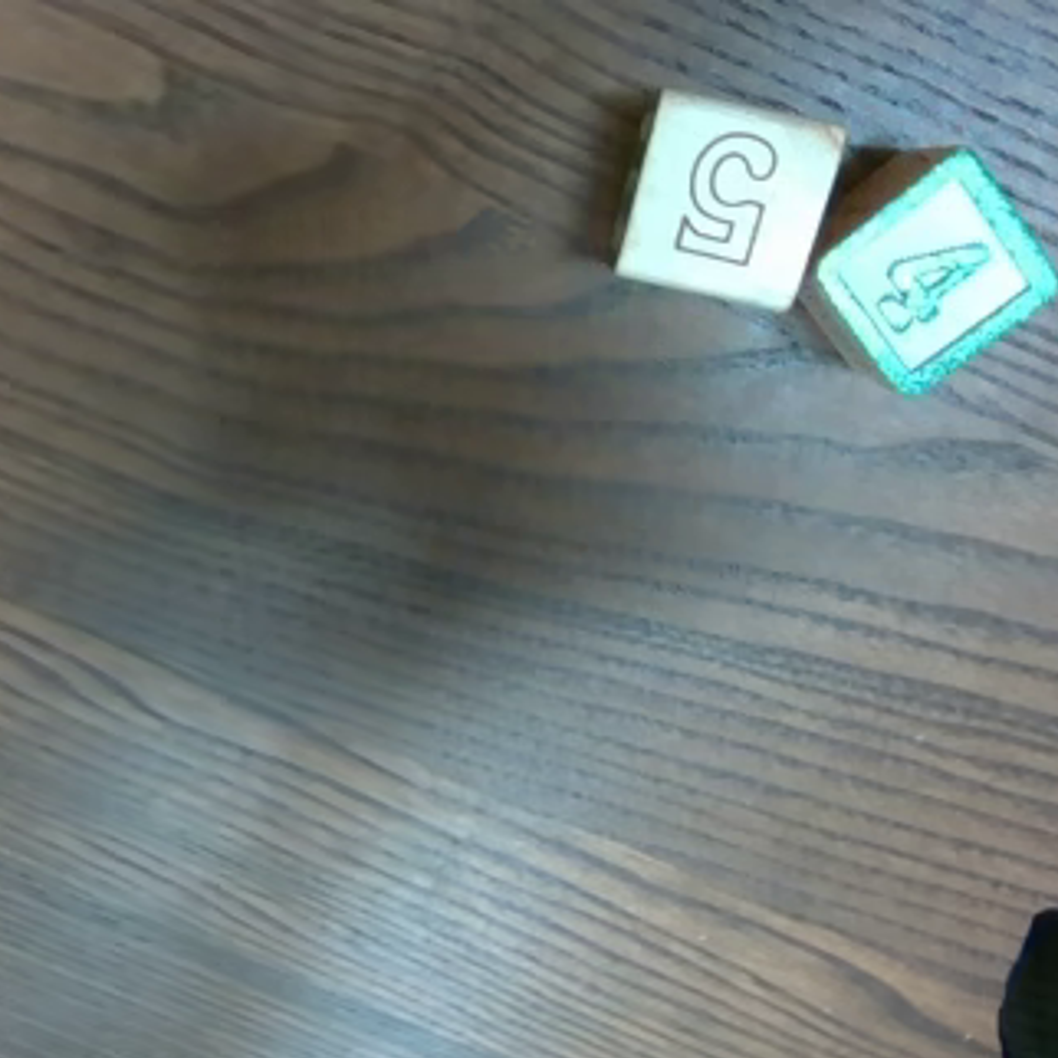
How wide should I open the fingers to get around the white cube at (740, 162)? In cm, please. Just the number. 3.1
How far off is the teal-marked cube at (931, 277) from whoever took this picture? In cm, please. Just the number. 17.4
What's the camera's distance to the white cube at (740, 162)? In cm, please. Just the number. 17.2
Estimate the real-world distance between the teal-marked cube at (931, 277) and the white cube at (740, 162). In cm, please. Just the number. 3.7
